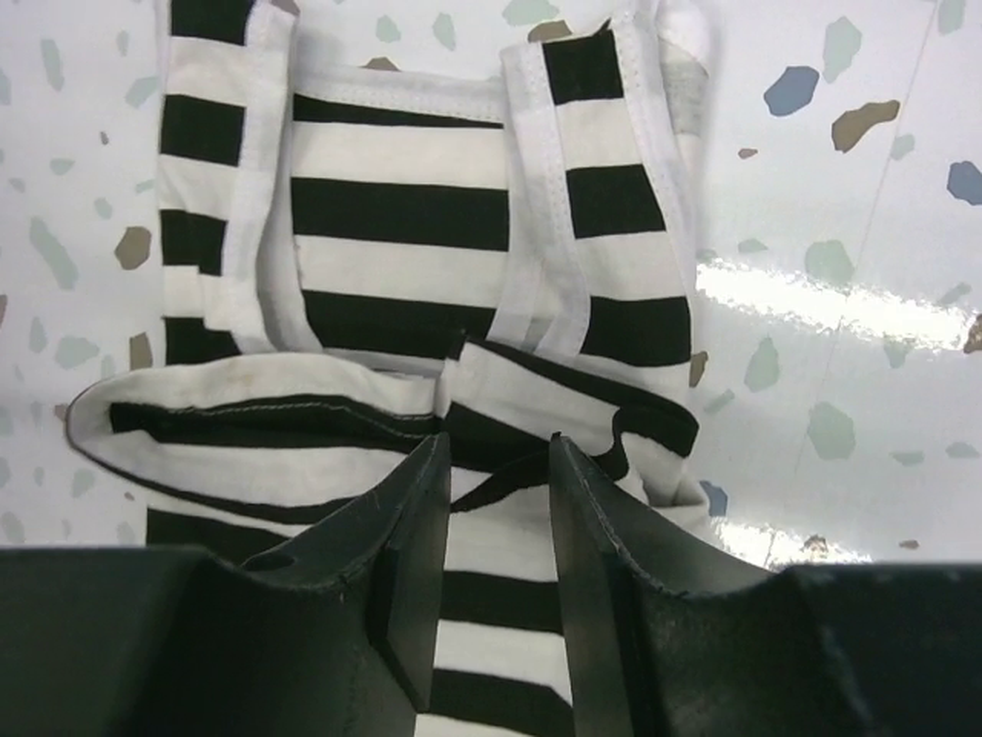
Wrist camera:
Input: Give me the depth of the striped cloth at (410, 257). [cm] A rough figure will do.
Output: 21 centimetres
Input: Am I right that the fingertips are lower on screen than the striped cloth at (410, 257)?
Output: Yes
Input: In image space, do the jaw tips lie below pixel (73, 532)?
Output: No
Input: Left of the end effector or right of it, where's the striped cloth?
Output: Left
